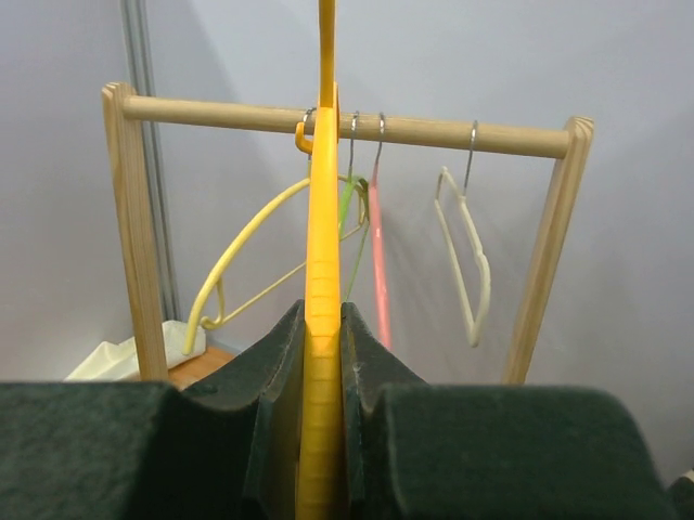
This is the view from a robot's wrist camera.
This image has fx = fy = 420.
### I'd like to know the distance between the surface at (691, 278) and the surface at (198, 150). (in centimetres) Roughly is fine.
My estimate is 84 cm.

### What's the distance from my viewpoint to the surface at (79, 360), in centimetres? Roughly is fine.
It's 87 cm away.

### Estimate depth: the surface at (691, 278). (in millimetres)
It's 542 mm away.

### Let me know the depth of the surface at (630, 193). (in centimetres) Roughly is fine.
About 54 cm from the camera.

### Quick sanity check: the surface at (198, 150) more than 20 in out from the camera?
Yes

